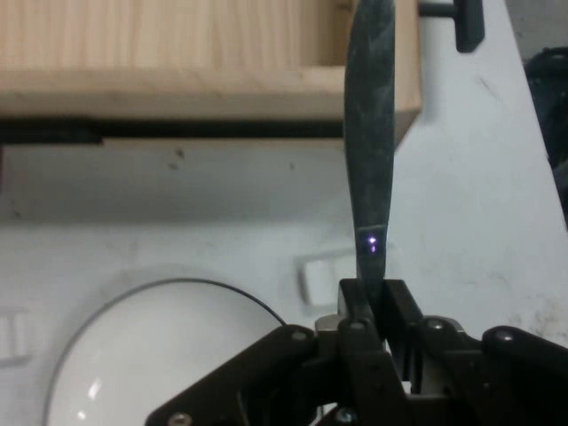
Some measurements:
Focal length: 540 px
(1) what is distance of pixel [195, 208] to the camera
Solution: 392 millimeters.
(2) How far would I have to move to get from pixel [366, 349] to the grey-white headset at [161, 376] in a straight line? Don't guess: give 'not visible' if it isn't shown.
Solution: not visible
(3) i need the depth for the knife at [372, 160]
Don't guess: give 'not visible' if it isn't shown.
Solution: 171 millimeters.
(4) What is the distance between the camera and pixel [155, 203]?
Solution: 393 millimeters.
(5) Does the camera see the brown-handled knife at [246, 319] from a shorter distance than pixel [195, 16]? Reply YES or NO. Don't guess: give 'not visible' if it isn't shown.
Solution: not visible
